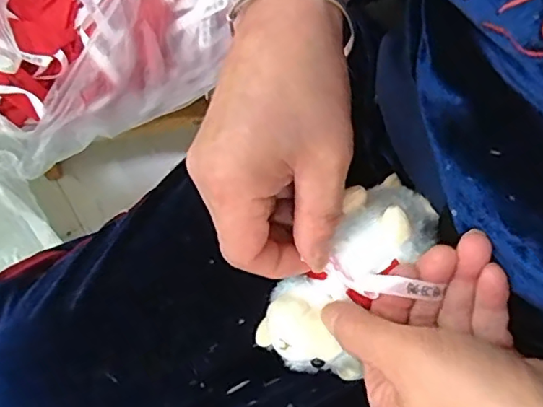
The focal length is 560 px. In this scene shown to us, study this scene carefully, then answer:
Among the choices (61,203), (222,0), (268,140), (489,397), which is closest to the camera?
(489,397)

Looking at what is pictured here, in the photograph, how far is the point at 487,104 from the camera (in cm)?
28.6

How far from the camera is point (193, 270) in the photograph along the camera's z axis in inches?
11.85

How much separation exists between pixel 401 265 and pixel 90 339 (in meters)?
0.161

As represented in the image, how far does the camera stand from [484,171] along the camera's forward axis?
0.906 ft

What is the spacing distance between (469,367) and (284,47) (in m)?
0.153

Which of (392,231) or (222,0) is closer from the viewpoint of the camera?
(392,231)

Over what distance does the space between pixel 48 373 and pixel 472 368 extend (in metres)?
0.193

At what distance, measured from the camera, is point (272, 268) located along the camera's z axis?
27.6 cm

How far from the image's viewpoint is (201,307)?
30.0 cm

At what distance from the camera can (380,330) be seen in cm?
25.4

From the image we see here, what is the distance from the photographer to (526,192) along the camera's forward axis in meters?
0.262

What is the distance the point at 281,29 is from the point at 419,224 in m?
0.128

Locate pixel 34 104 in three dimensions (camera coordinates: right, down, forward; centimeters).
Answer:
(-23.7, -9.8, 54.6)

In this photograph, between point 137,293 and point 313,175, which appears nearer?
point 313,175

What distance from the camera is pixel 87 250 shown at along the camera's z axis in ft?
1.022

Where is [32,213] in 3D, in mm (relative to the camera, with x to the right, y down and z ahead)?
(-230, 9, 526)

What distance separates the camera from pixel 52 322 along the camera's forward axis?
27.5cm

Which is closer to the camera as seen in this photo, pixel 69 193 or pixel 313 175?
pixel 313 175

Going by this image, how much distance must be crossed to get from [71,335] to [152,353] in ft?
0.136

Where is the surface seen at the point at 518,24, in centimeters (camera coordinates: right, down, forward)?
(9.4, -6.8, 21.8)

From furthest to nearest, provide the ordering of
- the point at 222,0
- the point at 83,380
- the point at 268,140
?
the point at 222,0 > the point at 83,380 > the point at 268,140
